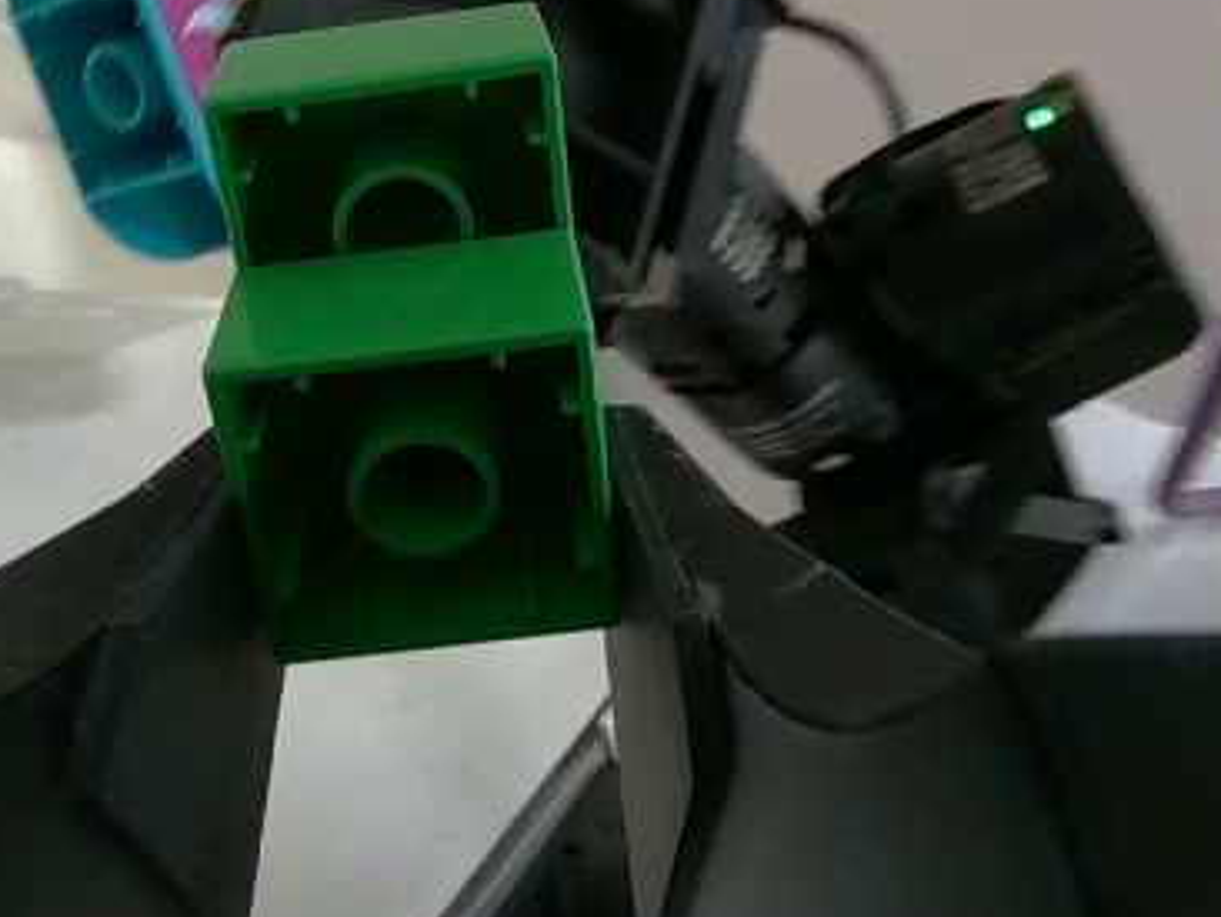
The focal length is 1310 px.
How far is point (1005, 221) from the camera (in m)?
0.275
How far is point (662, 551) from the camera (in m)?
0.098
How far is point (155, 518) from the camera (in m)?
0.104
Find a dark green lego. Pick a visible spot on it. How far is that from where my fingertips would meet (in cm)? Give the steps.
Where the fingertips would meet: at (469, 428), depth: about 14.9 cm
Dark green lego: at (385, 441), depth: about 11.8 cm
Forward = object depth - fingertip depth = 11.8 - 14.9 = -3.1 cm
Right of the fingertips: about -0.6 cm
Down from the fingertips: about -0.2 cm
Straight-line distance = sqrt(forward^2 + right^2 + down^2) = sqrt((-3.1)^2 + (-0.6)^2 + (-0.2)^2) = 3.2 cm
